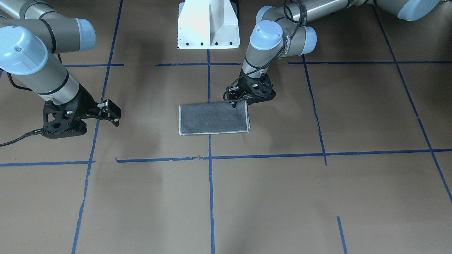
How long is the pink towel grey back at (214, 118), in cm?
25.0
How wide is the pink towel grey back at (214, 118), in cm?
11.6
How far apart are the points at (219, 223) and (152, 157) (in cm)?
31.2
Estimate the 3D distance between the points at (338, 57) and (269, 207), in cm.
70.2
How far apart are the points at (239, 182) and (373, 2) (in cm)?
74.0
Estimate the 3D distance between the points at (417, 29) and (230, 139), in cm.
103.8
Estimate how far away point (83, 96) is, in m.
0.522
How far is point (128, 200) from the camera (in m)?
0.769
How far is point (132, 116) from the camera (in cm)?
88.3
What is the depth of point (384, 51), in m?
1.068
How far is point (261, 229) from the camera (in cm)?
74.7
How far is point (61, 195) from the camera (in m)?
0.762
